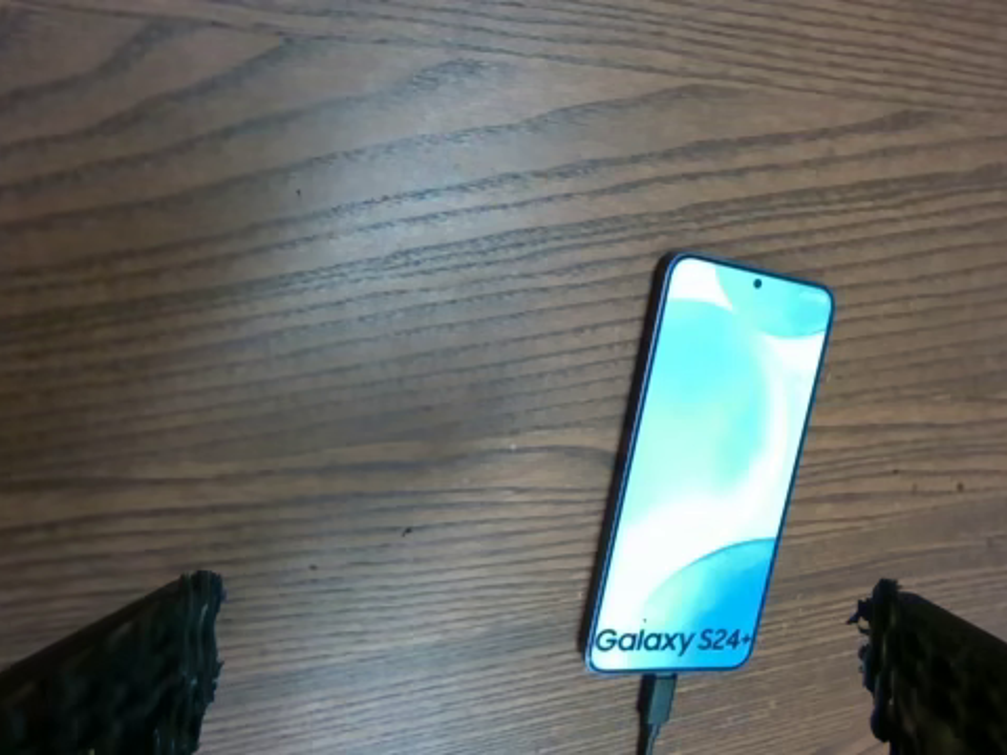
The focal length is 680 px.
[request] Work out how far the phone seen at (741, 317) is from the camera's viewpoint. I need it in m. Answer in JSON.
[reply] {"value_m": 0.246}
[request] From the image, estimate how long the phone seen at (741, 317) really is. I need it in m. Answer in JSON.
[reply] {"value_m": 0.155}
